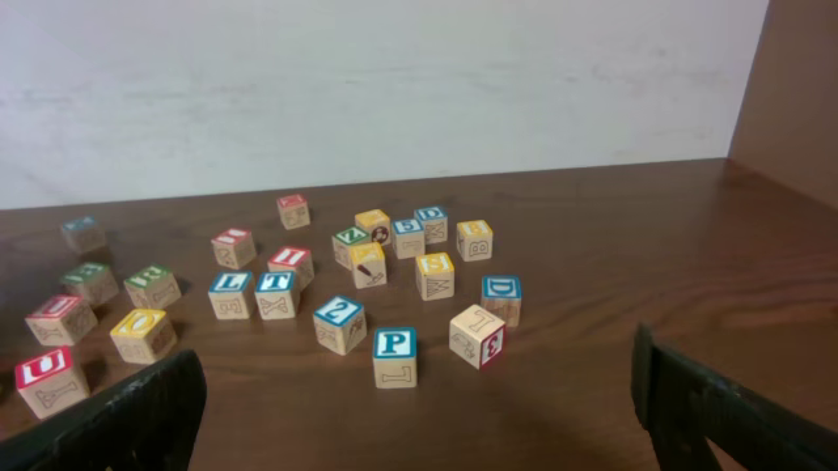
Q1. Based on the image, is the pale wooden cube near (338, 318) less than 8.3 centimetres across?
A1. yep

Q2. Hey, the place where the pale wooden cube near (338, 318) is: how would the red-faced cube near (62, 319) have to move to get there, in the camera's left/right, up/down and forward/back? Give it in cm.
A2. 22.5 to the right / 0.4 up / 1.3 back

